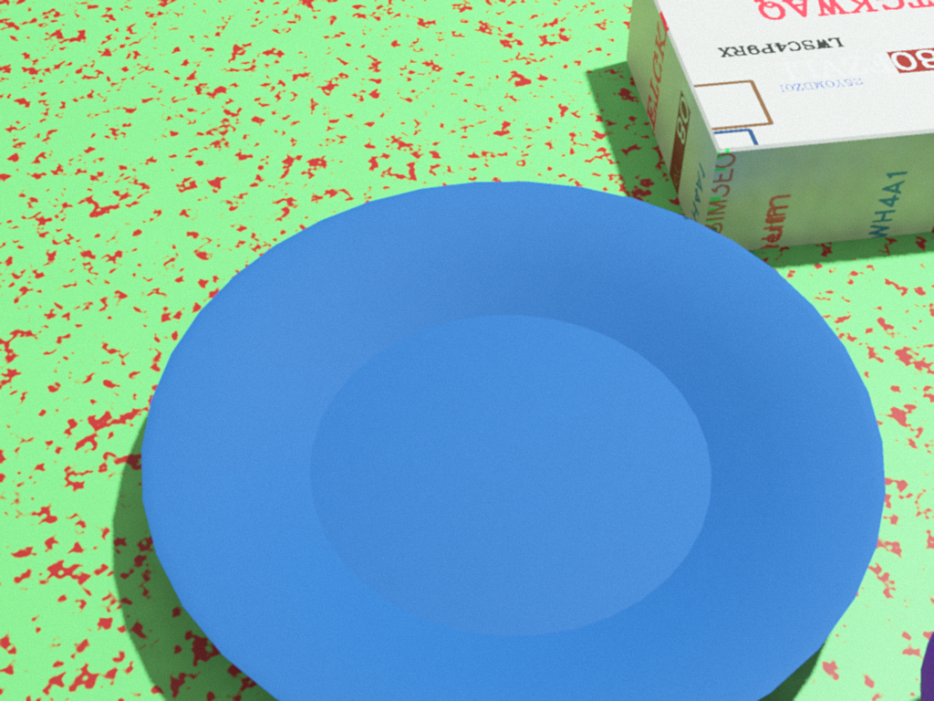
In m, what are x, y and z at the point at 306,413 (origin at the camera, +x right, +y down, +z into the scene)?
(-0.041, 0.016, 0.334)

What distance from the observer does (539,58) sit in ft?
1.46

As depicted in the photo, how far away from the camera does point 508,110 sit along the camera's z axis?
1.398 ft

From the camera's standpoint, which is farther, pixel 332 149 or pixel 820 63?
pixel 332 149

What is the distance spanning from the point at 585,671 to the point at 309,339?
0.384 ft

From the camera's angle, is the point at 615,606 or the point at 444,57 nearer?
the point at 615,606

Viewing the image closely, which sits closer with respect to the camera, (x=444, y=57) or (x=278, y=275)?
(x=278, y=275)

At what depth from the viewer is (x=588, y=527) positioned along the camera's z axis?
312mm

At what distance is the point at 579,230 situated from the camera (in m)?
0.37

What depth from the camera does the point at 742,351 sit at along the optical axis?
1.113 feet

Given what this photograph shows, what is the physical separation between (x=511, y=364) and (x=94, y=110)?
6.88 inches

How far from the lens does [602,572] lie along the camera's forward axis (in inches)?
11.96

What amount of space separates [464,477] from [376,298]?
61 mm

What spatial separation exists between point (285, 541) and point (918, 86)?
0.708 feet

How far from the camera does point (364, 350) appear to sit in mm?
349

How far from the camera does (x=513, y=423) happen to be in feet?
1.09

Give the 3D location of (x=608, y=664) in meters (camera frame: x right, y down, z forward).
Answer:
(0.030, 0.067, 0.281)

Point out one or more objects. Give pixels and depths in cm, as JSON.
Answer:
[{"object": "plate", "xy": [513, 457], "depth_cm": 32.6}]
